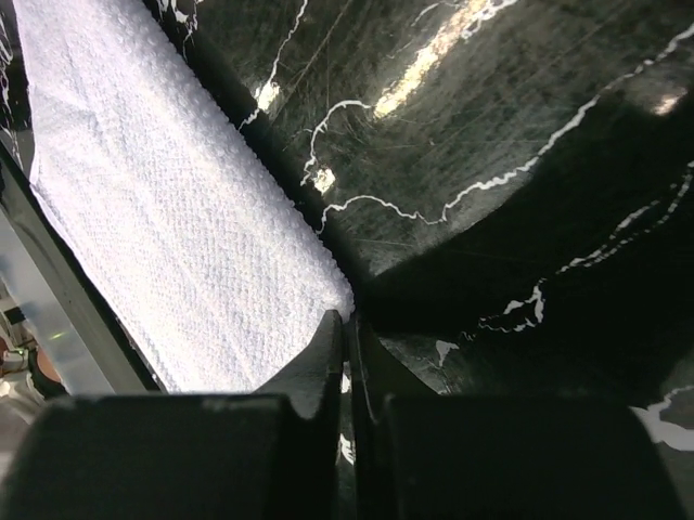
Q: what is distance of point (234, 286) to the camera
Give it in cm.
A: I'd say 18.5 cm.
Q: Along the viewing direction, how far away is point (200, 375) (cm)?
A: It's 25.7 cm away.
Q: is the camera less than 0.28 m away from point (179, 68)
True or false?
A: true
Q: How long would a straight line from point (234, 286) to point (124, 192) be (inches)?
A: Close to 3.6 in.
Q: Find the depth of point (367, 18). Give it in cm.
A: 10.4 cm or so.
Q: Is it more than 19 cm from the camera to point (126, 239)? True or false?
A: true
